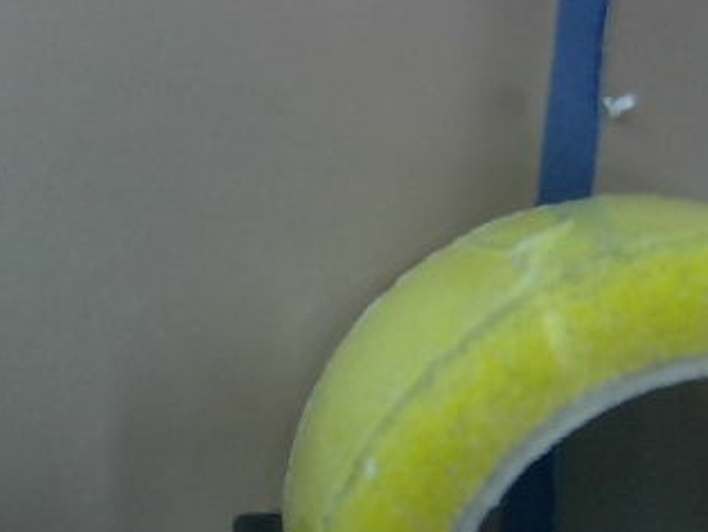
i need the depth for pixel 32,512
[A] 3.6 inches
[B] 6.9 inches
B
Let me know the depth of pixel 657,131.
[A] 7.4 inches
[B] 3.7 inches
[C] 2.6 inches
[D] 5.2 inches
A
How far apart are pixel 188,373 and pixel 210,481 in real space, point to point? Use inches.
0.8 inches
